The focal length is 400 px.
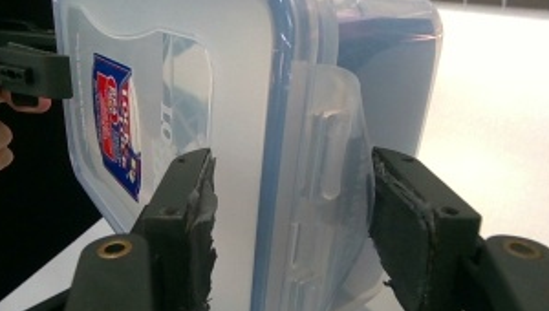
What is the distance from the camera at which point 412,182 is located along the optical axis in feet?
0.280

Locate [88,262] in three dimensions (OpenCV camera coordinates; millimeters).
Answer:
(-29, 17, 62)

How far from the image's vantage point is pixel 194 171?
87mm

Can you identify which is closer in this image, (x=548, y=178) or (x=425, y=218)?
(x=425, y=218)

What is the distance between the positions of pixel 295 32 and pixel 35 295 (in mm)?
565

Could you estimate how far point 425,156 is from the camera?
446 mm

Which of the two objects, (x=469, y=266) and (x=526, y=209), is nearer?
(x=469, y=266)

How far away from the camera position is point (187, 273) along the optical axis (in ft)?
0.235

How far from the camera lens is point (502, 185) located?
15.29 inches

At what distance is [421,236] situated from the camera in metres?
0.077

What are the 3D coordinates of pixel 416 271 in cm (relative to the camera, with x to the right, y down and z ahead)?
(2.7, 2.3, 7.8)

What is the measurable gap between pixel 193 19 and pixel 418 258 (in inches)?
3.12

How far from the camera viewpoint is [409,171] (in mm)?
91

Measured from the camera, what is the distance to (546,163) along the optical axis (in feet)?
1.288

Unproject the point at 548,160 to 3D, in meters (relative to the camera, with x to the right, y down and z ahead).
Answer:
(0.264, 0.005, 0.394)

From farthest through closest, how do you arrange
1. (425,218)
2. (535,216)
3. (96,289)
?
(535,216) → (425,218) → (96,289)

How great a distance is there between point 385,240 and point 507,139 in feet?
1.317

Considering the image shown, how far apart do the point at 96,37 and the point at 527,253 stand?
0.620 ft

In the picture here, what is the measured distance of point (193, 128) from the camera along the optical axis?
123 mm

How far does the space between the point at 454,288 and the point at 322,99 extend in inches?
1.75

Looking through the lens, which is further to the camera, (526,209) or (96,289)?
(526,209)

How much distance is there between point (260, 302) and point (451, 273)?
0.043m

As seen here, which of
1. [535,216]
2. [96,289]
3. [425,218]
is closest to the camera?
[96,289]
